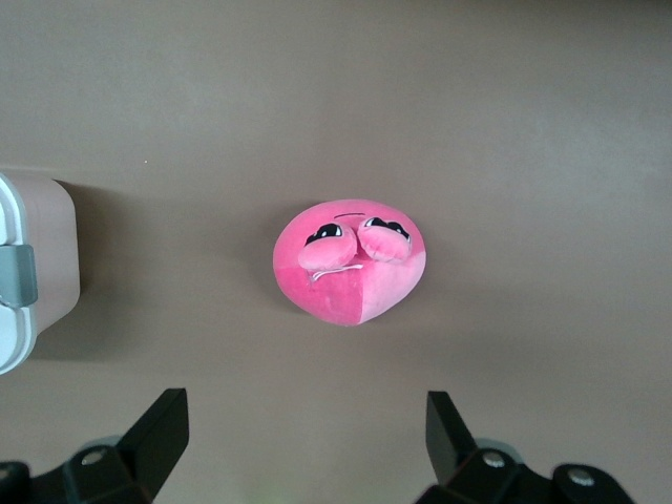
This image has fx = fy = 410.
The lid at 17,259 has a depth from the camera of 40.9 centimeters.
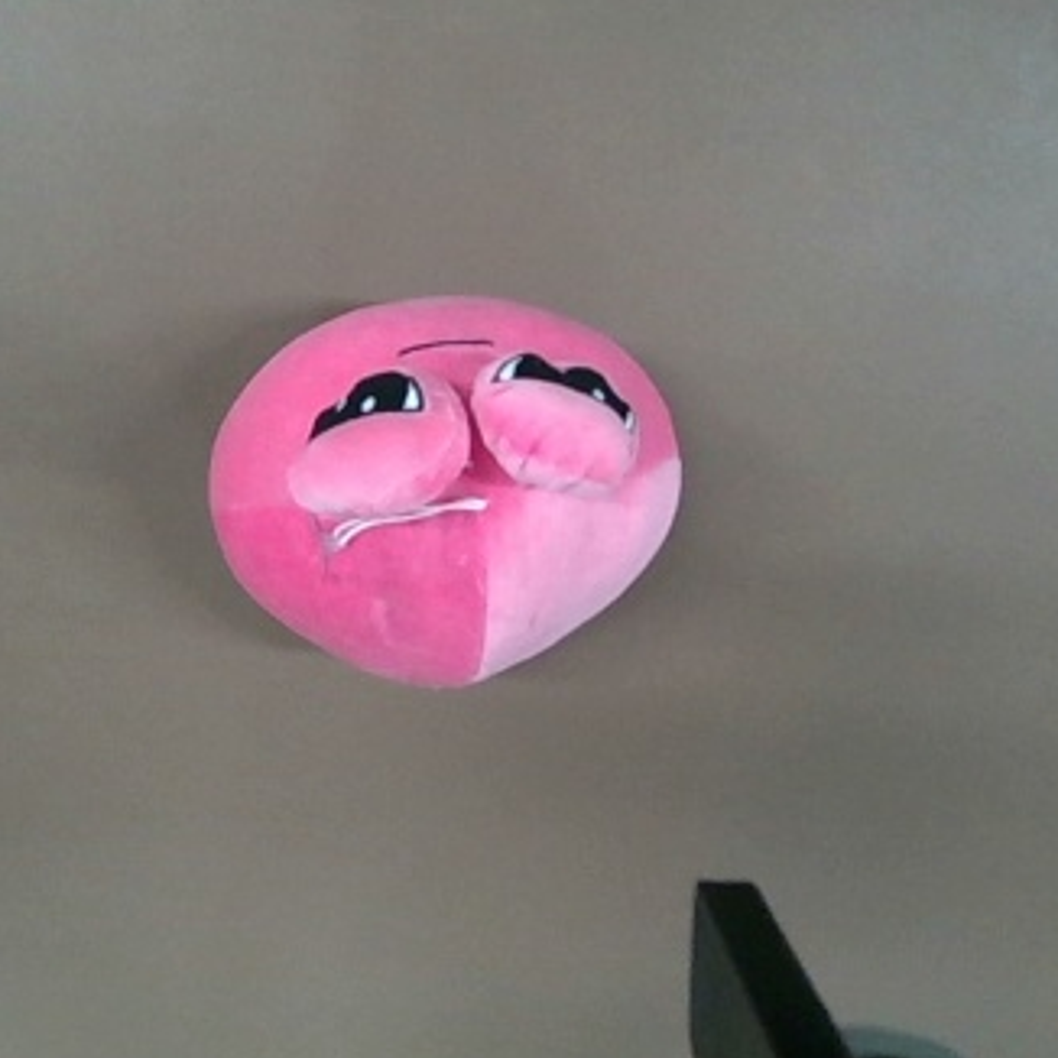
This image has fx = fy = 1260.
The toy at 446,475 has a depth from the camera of 38.9 centimeters.
